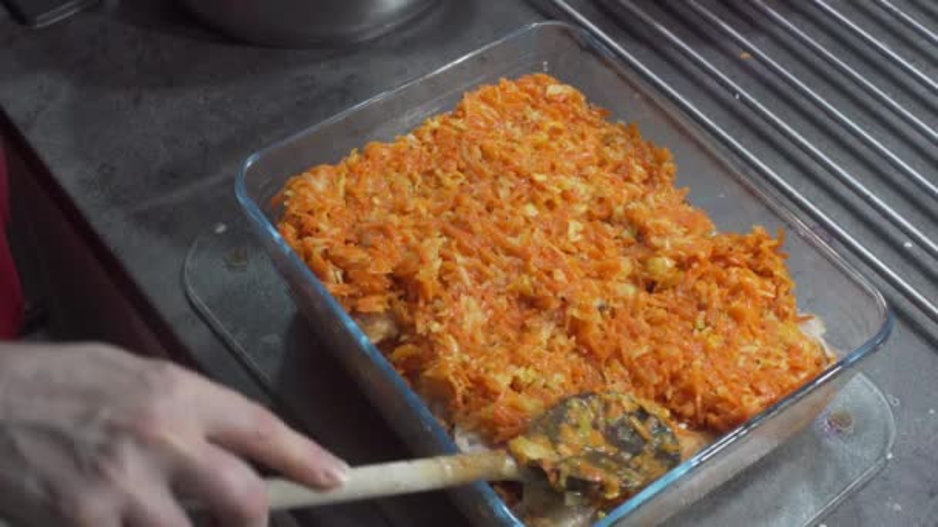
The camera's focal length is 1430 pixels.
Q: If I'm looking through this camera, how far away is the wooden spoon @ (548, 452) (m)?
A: Around 0.661 m.
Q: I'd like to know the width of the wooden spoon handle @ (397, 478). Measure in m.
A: Maybe 0.013 m.
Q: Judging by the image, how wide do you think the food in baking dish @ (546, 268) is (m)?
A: Maybe 0.186 m.
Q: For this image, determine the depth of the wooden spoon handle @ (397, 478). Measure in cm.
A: 60.1 cm from the camera.
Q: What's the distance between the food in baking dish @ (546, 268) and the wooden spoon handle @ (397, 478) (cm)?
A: 19.6 cm or so.
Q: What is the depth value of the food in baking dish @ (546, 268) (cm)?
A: Its depth is about 76.0 cm.
